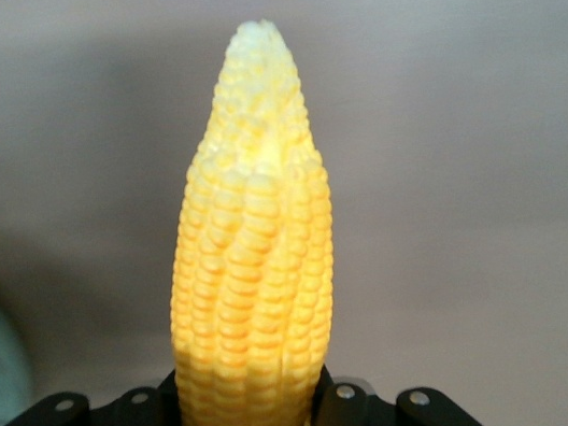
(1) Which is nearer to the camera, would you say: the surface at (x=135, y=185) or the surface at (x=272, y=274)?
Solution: The surface at (x=272, y=274).
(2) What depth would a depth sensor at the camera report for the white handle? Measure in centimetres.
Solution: No white handle in view, so I can't say.
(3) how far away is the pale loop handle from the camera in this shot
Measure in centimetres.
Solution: I can't answer that: there isn't a pale loop handle in the photo.
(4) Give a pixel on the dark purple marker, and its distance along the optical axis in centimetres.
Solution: I can't see the dark purple marker here.
